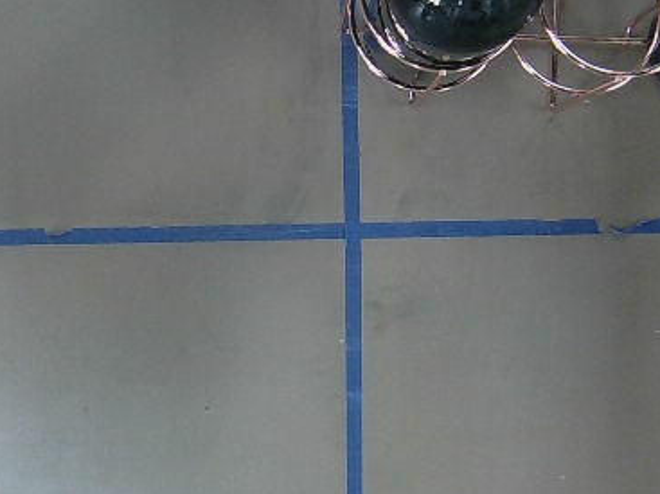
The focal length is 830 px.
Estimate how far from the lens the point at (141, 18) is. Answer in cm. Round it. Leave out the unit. 51
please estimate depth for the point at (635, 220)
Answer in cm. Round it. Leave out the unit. 53
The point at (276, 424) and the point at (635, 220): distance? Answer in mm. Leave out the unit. 260
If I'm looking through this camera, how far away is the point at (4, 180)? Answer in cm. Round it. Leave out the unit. 51
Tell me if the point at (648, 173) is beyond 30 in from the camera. nope
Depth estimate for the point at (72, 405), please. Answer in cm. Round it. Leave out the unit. 51
